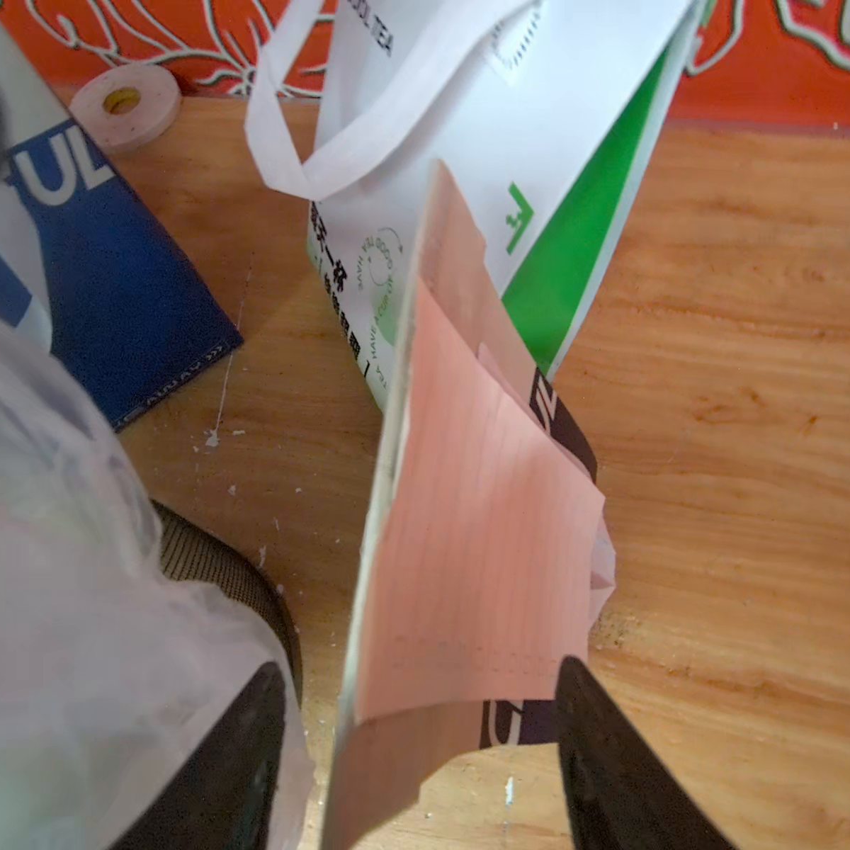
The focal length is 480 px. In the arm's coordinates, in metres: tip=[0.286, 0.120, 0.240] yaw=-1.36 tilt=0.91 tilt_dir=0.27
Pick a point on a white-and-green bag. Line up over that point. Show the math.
White-and-green bag: pixel (533, 98)
Where the gripper would land: (425, 685)
Error right in the image ≈ 0.038 m
Error up in the image ≈ 0.176 m
Image right, in the arm's axes = (cos(yaw), sin(yaw)) = (cos(-1.36), sin(-1.36)) = (0.209, -0.978)
Image up, in the arm's axes = (-sin(yaw), cos(yaw)) = (0.978, 0.209)
Move = error right * image right + error up * image up = 0.038 * (0.209, -0.978) + 0.176 * (0.978, 0.209) = (0.180, 0.000) m
Target = tip + move = (0.286, 0.120) + (0.180, 0.000) = (0.466, 0.120) m
Length of the move = sqrt(0.180^2 + 0.000^2) = 0.180 m
Lined up already (within 0.02 m)? 0.180 >= 0.02, so no
